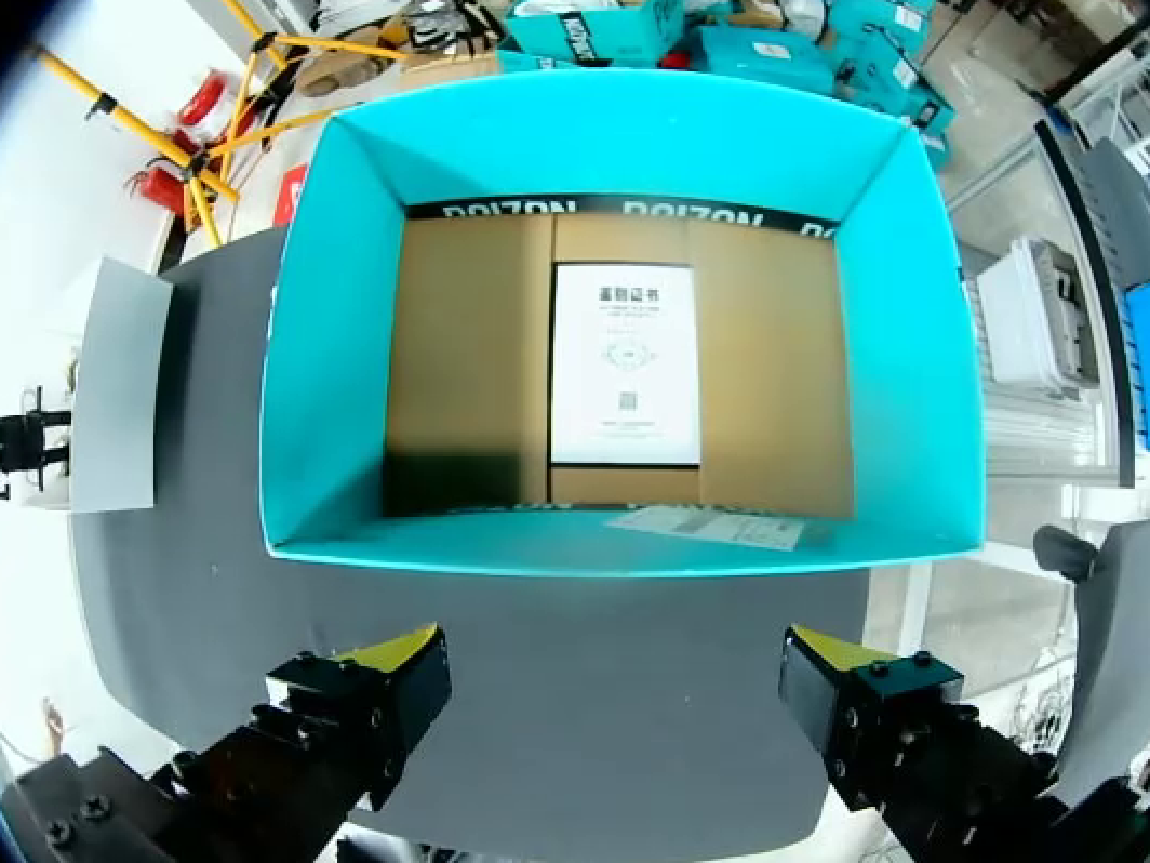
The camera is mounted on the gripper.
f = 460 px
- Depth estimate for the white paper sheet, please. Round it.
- 35 centimetres
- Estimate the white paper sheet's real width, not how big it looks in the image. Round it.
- 11 centimetres
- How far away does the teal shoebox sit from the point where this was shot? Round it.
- 26 centimetres
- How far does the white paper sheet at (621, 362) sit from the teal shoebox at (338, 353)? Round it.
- 21 centimetres
